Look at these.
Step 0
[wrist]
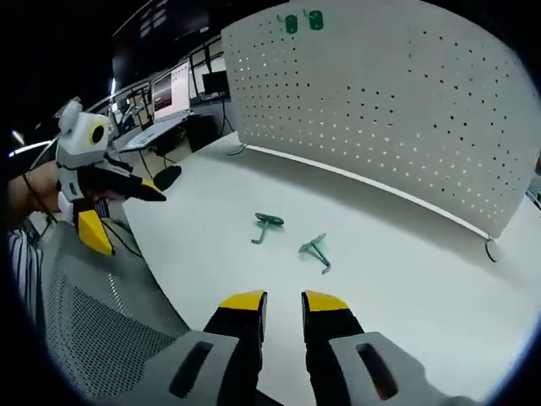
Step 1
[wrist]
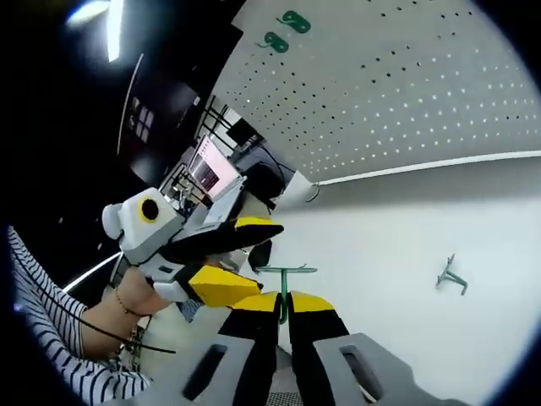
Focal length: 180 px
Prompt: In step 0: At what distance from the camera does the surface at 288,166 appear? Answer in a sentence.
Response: From the lens, the surface at 288,166 is about 39.5 centimeters away.

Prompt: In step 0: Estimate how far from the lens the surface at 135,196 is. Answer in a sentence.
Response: The camera sees the surface at 135,196 at a depth of 19.5 centimeters.

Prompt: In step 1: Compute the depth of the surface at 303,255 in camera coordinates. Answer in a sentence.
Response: Judging by eye, the surface at 303,255 is 36.1 centimeters from the camera.

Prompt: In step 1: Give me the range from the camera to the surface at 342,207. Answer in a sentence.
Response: Looking through the camera, the surface at 342,207 is about 36.1 centimeters away.

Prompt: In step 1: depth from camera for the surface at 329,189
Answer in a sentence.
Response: Seen from the camera, the surface at 329,189 lies at a depth of 43.7 centimeters.

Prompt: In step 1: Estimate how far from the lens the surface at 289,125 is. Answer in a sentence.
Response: The distance between the lens and the surface at 289,125 is 34.5 centimeters.

